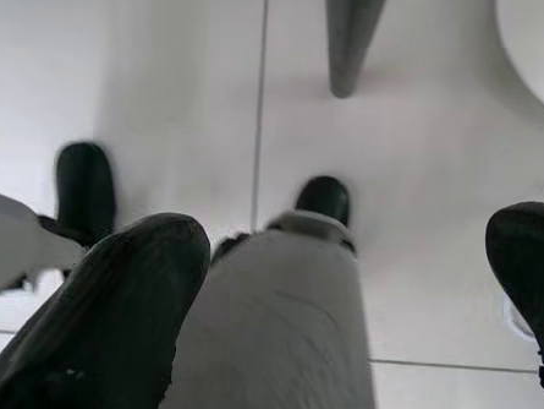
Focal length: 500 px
Estimate how far from the lens point (88, 136) is. (Unit: inches) -> approx. 24.4 in
what's the real distance point (88, 136) to point (329, 184)
(Unit: inches) -> approx. 11.8 in
Under 50 in from the camera, point (230, 147)? -> yes
What distance separates point (478, 352) from the camera in inches? -> approx. 22.8 in
From the camera, how far is point (93, 287) in inches? -> approx. 2.8 in
Quick sanity check: point (340, 145) more than 10 in out from the camera? -> yes
Taking 10 in as the threshold, is point (329, 184) beyond it from the camera? -> yes
How much distance separates the camera from point (311, 136) in inches? -> approx. 22.9 in
